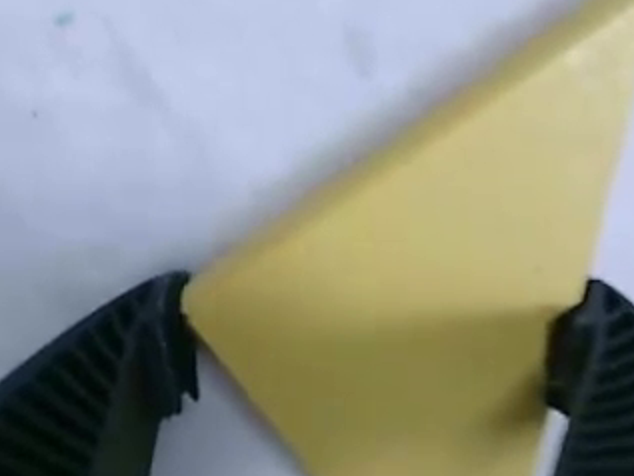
Okay, the surface at (89, 365) versus the surface at (29, 349): which one's closer to the camera? the surface at (89, 365)
I want to know how far the surface at (327, 299) is from the camera. Spell it out. twelve centimetres
Estimate how far from the lens the surface at (169, 349) is. Spell it out. twelve centimetres
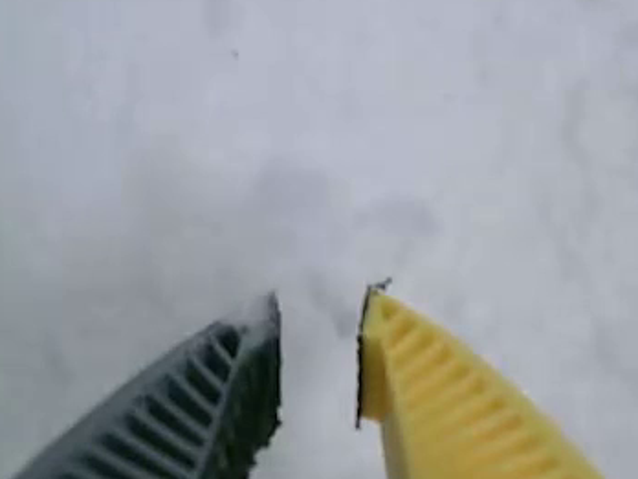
Okay, the surface at (488, 402) versus the surface at (28, 151): which one's closer to the camera? the surface at (488, 402)
I want to know how far the surface at (585, 59) is from the camera. Spell it out. fifteen centimetres
Estimate how far from the lens the surface at (160, 111) is. Spell it out. sixteen centimetres
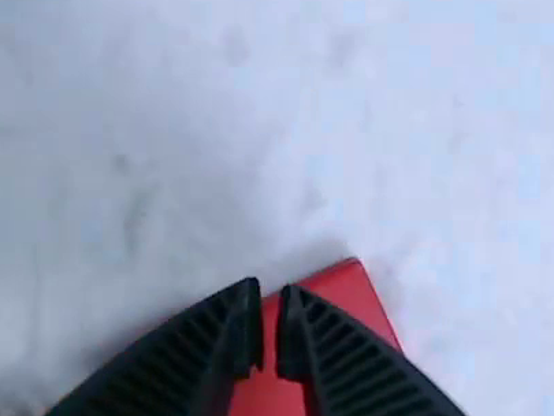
I want to know how far the surface at (267, 56) is from the camera. Spell it out. fifteen centimetres
Estimate how far from the lens the surface at (44, 337) is. Spell it out. fifteen centimetres
